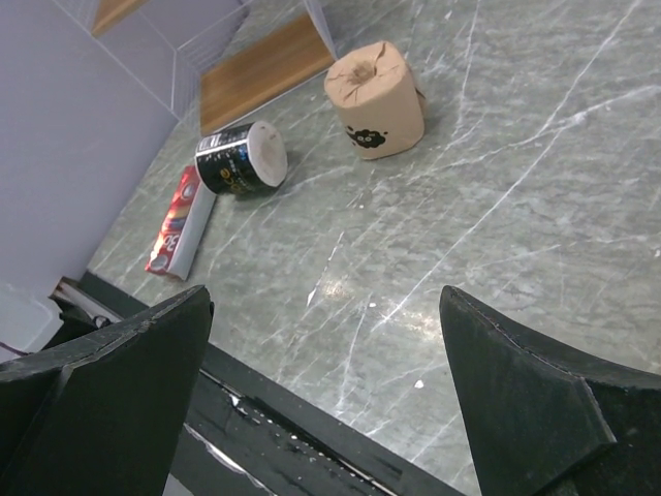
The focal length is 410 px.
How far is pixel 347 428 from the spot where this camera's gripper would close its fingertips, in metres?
0.34

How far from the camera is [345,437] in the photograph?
0.44 meters

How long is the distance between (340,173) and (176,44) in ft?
1.72

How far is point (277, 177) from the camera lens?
61.5cm

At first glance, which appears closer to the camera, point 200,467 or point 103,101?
point 200,467

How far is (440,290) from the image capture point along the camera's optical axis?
0.46 metres

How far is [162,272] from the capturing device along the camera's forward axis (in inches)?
24.45

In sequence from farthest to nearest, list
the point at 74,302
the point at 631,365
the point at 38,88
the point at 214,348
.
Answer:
the point at 74,302, the point at 38,88, the point at 214,348, the point at 631,365

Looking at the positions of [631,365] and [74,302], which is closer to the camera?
[631,365]

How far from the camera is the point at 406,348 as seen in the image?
449 millimetres

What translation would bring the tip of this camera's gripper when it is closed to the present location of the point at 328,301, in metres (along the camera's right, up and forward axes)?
(-0.007, -0.052, 0.367)

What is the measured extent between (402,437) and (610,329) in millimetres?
226

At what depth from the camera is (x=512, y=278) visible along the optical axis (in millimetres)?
432

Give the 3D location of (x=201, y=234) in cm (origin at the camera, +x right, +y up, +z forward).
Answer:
(-22.5, 2.0, 67.0)

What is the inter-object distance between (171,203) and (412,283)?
431 millimetres

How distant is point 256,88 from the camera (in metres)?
0.76

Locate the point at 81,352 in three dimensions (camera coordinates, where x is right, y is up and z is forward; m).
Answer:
(-0.054, -0.022, 0.084)

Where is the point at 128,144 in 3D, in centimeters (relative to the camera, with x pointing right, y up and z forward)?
(-42.7, 20.7, 82.0)

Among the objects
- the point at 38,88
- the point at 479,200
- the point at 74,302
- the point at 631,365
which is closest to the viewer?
the point at 631,365

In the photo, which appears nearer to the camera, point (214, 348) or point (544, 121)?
point (544, 121)

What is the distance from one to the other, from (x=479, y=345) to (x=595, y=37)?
0.58 m

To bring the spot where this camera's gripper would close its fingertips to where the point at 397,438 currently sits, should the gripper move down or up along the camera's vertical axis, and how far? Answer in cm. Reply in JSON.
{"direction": "down", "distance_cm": 17.9}

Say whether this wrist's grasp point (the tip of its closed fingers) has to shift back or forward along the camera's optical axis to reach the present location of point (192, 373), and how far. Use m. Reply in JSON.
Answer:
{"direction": "back", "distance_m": 0.018}

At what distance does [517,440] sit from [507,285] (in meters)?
0.38

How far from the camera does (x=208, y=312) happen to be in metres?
0.15

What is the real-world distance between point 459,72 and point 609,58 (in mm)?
185

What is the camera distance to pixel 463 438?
1.274 ft
